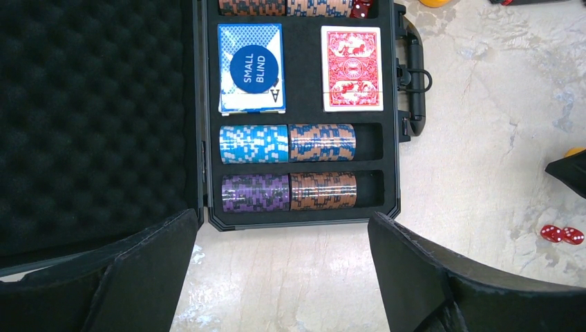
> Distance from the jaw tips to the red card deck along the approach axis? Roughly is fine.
approximately 0.21 m
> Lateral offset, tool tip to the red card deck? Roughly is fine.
right: 0.07 m
